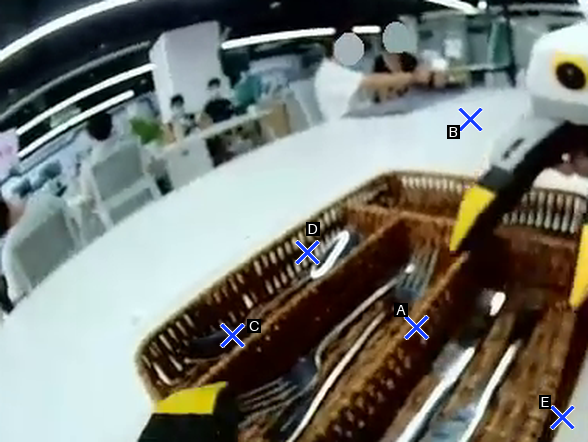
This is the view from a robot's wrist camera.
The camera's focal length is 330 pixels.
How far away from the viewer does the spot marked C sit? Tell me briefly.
25.8 cm or so.

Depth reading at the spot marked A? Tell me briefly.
Maybe 17.2 cm.

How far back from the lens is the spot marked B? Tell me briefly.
It's roughly 81.2 cm from the lens.

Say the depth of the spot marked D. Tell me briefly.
It's about 33.1 cm away.

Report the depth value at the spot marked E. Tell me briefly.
Close to 11.4 cm.

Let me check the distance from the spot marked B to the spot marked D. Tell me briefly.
Best guess: 75.3 cm.

